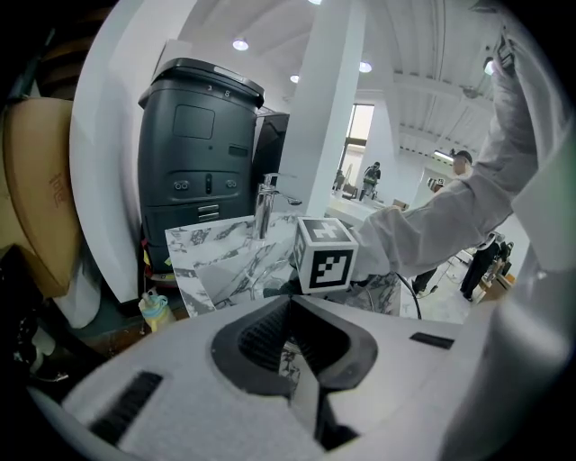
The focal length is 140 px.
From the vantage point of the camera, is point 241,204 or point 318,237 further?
point 241,204

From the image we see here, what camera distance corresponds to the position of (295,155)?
60.9 centimetres

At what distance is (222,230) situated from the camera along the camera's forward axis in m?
0.323

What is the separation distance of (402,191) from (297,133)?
4.958 m

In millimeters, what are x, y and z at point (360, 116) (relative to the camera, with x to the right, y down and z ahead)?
(2711, -4238, 3856)

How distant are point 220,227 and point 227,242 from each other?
4.1 centimetres

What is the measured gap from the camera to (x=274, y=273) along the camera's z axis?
1.448 ft

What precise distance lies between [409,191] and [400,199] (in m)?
0.404

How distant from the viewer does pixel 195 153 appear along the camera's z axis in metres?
0.435

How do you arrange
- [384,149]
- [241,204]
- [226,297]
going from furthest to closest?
[384,149] → [241,204] → [226,297]

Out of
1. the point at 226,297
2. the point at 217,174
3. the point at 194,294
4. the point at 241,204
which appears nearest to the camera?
the point at 194,294

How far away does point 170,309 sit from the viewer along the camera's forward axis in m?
0.441

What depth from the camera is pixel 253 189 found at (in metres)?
1.010

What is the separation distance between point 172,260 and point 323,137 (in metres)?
0.634

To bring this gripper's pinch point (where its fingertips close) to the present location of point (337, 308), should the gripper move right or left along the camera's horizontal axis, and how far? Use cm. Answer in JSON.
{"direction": "right", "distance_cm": 2.6}

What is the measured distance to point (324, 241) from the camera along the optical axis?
0.152 metres

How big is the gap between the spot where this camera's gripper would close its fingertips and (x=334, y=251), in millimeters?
65

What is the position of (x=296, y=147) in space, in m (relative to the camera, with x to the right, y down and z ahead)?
(0.041, -0.397, 0.595)

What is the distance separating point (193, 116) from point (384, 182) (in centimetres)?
523.5

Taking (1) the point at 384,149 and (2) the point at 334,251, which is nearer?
(2) the point at 334,251

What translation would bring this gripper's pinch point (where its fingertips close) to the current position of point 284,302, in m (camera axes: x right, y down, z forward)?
(-0.010, 0.001, -0.016)

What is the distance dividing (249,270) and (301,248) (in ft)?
0.751

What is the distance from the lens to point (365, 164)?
422.7cm

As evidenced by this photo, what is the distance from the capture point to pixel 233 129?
505mm

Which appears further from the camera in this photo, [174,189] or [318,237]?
[174,189]

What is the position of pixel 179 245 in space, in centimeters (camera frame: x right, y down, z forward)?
(-19.9, 2.9, 21.1)

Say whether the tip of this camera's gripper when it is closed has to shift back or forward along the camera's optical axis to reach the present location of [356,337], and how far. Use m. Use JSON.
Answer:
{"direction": "back", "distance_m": 0.060}
